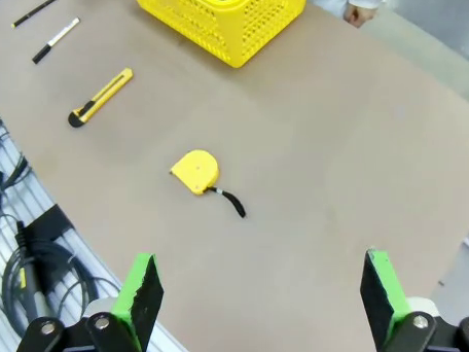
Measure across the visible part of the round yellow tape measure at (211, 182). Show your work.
Actual span ≈ 12.4 cm
Opposite edges: (183, 156), (245, 213)
Apparent span = √((245 − 183)² + (213 − 156)²) = 84 px
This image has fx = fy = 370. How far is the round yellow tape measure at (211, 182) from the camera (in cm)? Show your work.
Distance from the camera = focal length × actual span ÷ apparent span = 370 × 12.4 ÷ 84 = 54.6 cm
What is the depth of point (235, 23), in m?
0.503
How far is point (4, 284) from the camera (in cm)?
60.5
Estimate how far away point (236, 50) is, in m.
0.576
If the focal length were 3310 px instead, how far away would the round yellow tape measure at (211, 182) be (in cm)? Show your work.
Distance from the camera = focal length × actual span ÷ apparent span = 3310 × 12.4 ÷ 84 = 488.6 cm
